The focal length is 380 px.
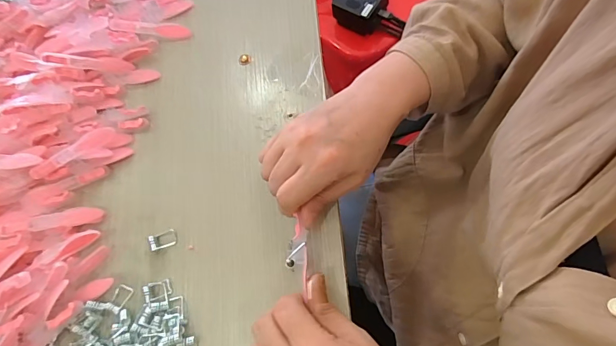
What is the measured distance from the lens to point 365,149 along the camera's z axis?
28.3 cm

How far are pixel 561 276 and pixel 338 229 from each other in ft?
0.532

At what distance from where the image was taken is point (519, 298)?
0.220m

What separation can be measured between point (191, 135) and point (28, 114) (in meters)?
0.149

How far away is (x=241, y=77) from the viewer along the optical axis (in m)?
0.377

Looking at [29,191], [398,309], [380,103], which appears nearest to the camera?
[380,103]

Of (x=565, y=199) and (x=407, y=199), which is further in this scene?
(x=407, y=199)

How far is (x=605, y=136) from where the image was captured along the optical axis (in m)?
0.184

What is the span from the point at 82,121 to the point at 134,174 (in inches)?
2.98

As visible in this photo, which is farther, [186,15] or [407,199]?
[407,199]

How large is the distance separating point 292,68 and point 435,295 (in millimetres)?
265

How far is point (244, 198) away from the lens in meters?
0.347

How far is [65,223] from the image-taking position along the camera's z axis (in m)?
0.349

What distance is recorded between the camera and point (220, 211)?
34.5 cm

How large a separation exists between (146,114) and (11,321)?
19.9 cm

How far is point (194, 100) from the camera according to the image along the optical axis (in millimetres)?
381

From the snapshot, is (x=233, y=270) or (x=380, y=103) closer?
(x=380, y=103)

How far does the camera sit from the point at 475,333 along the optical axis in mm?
326

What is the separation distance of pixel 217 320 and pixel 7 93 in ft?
1.028

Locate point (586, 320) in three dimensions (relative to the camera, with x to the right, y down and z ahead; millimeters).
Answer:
(135, 72, 175)

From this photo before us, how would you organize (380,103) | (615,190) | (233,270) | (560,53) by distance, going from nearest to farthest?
(615,190)
(560,53)
(380,103)
(233,270)

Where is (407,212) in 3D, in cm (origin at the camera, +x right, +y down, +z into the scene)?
(12.0, 4.7, 44.8)

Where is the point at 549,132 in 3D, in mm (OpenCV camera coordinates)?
(147, -25, 222)
